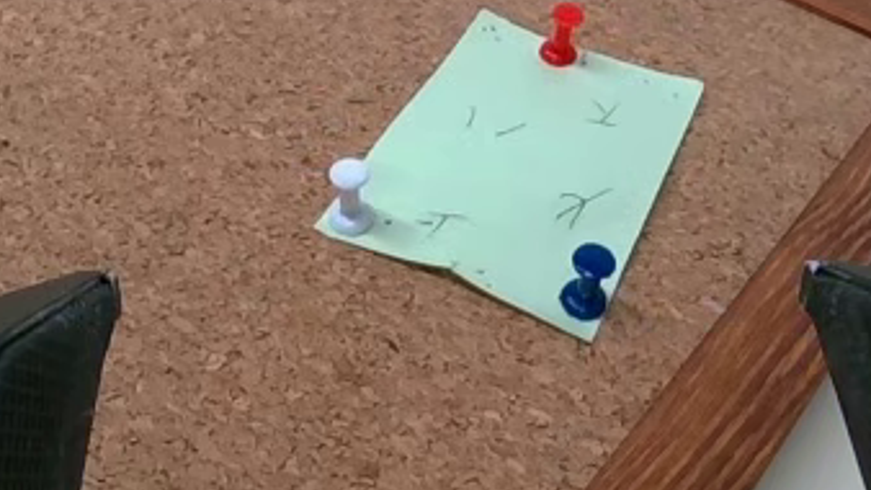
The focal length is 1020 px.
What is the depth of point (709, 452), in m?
0.149
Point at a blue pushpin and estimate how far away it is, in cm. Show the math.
Position in the image: (583, 297)
Edge pixels: (577, 319), (600, 245)
Span in pixels = √((600 − 577)² + (319 − 245)²) = 77 px
True span ≈ 1.3 cm
Depth = focal length × true span ÷ span in pixels = 1020 × 1.3 ÷ 77 = 17.2 cm
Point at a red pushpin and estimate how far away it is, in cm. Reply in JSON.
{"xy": [560, 52], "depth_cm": 21.6}
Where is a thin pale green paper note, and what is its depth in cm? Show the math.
Position in the image: (514, 163)
Edge pixels: (400, 113), (649, 214)
Span in pixels = √((649 − 400)² + (214 − 113)²) = 269 px
True span ≈ 5.1 cm
Depth = focal length × true span ÷ span in pixels = 1020 × 5.1 ÷ 269 = 19.3 cm
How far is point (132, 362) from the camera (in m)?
0.155
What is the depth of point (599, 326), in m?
0.167
